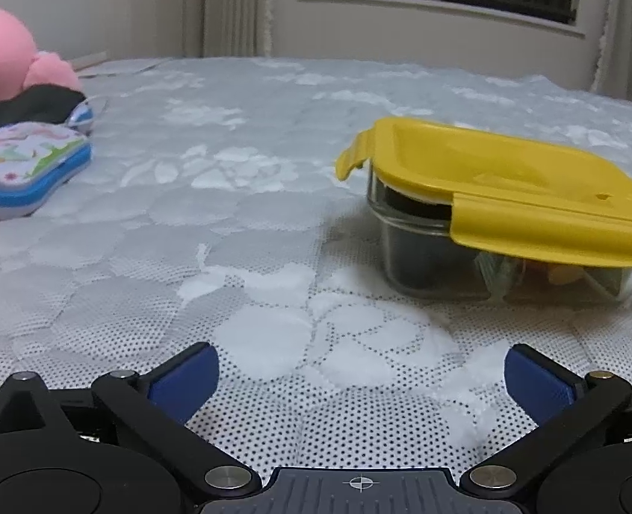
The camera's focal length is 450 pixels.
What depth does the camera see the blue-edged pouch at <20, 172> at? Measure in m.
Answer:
Depth: 0.328 metres.
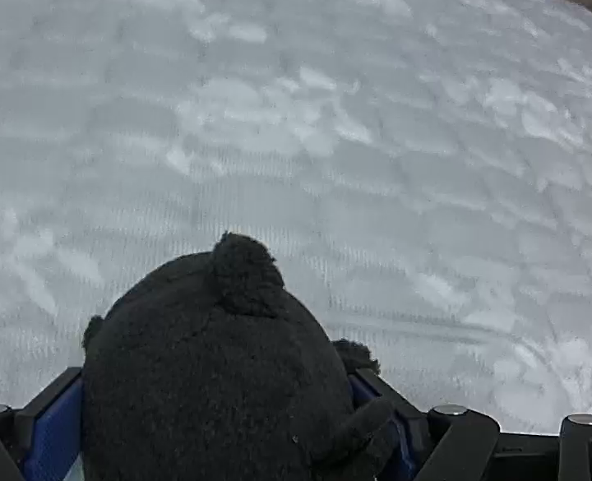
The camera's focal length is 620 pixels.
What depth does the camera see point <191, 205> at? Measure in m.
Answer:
Depth: 0.340 metres.
